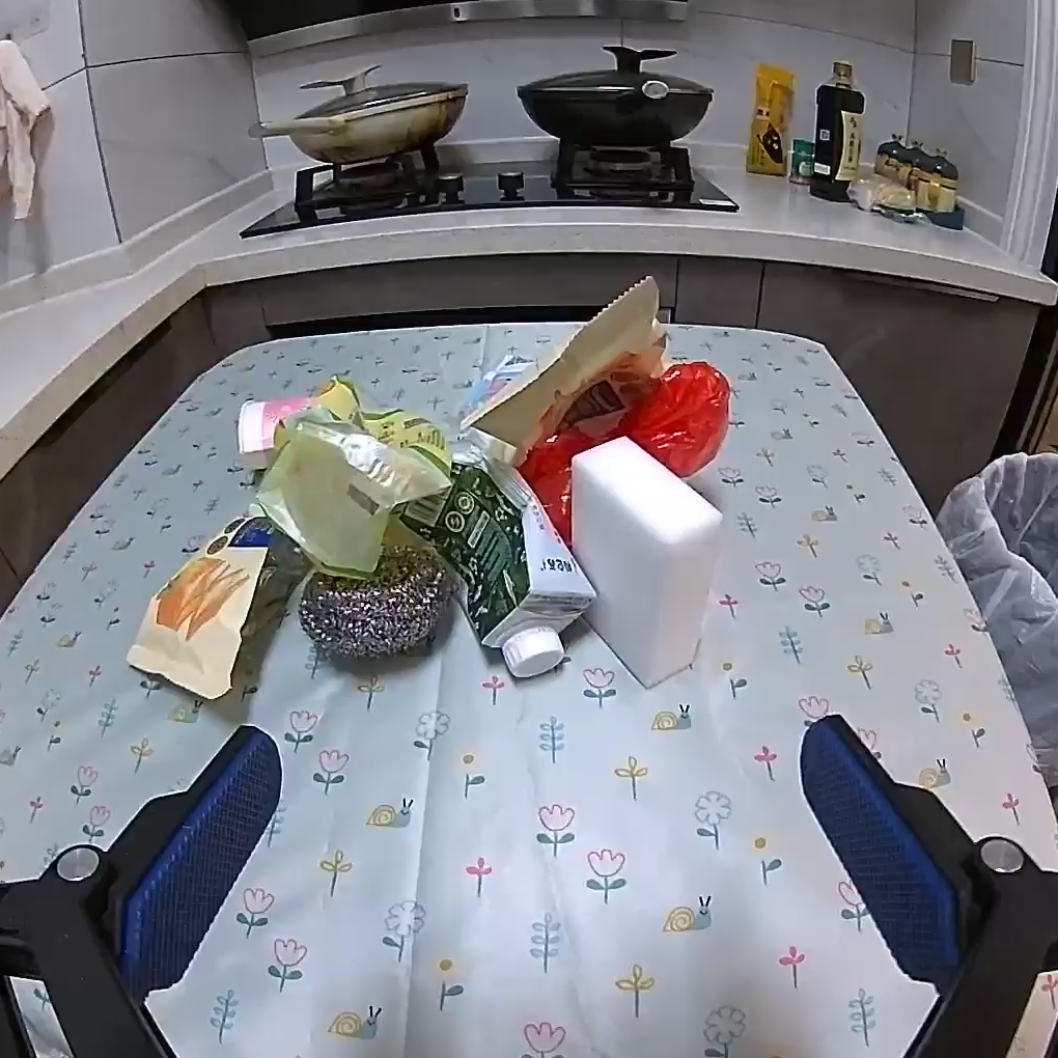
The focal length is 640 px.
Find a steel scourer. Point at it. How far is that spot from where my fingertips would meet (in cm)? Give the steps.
Where the fingertips would meet: at (534, 703), depth: about 13.1 cm
Steel scourer: at (376, 612), depth: about 29.6 cm
Ahead = object depth - fingertip depth = 29.6 - 13.1 = 16.5 cm
Right of the fingertips: about -7.6 cm
Down from the fingertips: about 0.1 cm
Straight-line distance = sqrt(ahead^2 + right^2 + down^2) = sqrt(16.5^2 + (-7.6)^2 + 0.1^2) = 18.2 cm
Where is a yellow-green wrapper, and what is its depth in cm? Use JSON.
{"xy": [347, 477], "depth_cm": 27.7}
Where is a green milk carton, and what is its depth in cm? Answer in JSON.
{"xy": [508, 550], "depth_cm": 31.3}
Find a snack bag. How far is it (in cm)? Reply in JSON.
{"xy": [202, 617], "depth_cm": 31.1}
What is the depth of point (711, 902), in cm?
22.3
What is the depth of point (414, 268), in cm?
80.5
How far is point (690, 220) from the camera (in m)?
0.77
